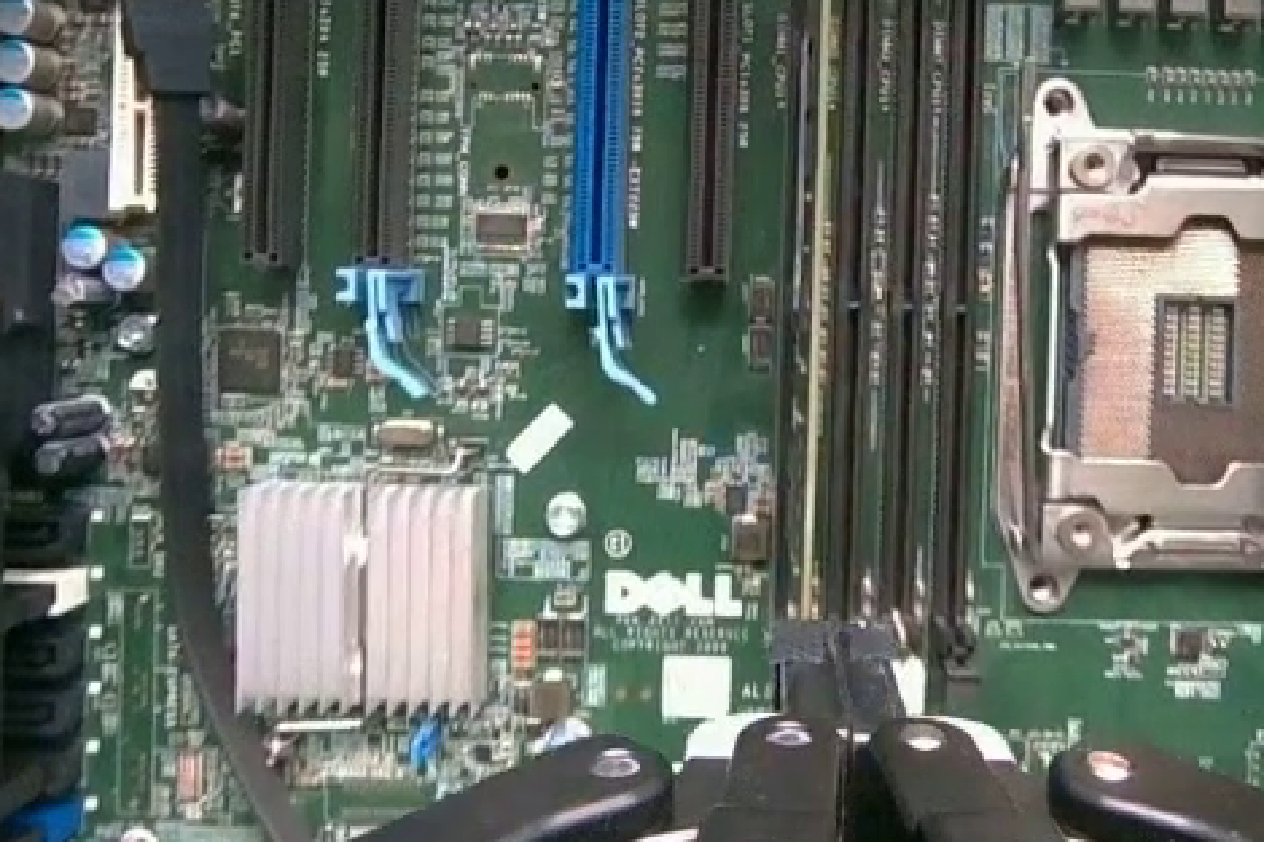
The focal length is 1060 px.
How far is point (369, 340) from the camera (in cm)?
18.8
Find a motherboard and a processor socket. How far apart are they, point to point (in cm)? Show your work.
Motherboard: at (808, 111), depth ~ 20.2 cm
Processor socket: at (1190, 391), depth ~ 20.6 cm
Offset across the image ~ 9.2 cm
Depth offset = 20.6 - 20.2 = 0.4 cm
Total distance = sqrt(offset across the image**2 + depth offset**2) = sqrt(9.2**2 + 0.4**2) = 9.2 cm
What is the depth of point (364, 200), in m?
0.20
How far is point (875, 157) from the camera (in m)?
0.20
